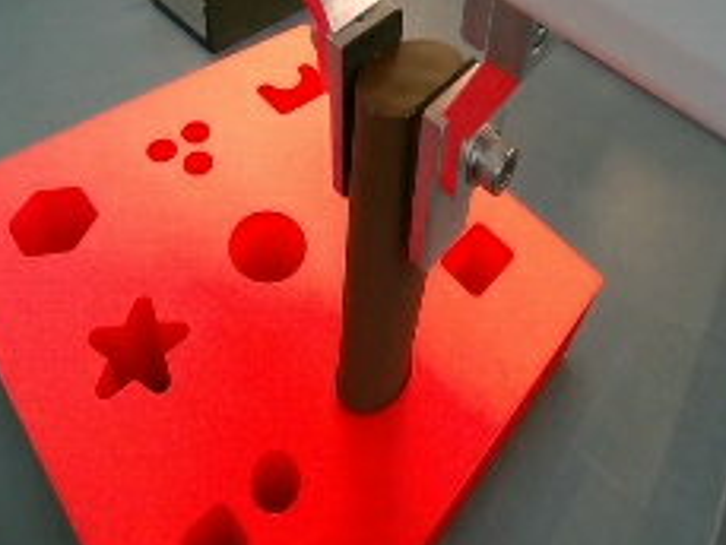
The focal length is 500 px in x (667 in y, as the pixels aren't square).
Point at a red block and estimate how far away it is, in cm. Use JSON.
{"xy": [169, 362], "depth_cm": 19.3}
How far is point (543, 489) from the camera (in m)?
0.237
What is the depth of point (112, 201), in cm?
22.7
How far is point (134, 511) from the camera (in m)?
0.159
